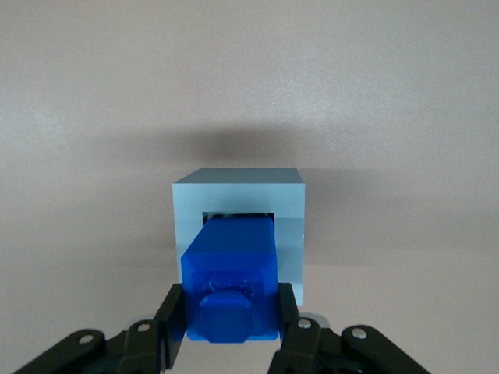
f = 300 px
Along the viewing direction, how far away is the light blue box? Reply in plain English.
0.204m.
